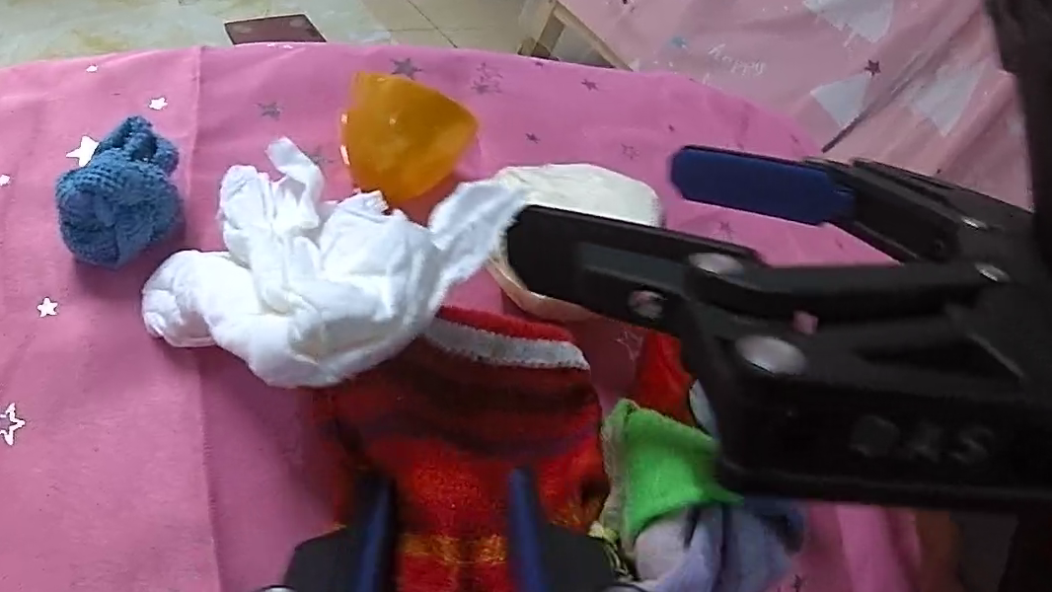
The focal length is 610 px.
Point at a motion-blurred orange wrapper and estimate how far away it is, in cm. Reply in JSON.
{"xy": [403, 133], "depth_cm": 16.6}
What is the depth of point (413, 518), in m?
0.113
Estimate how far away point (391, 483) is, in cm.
11.2
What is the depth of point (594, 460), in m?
0.128
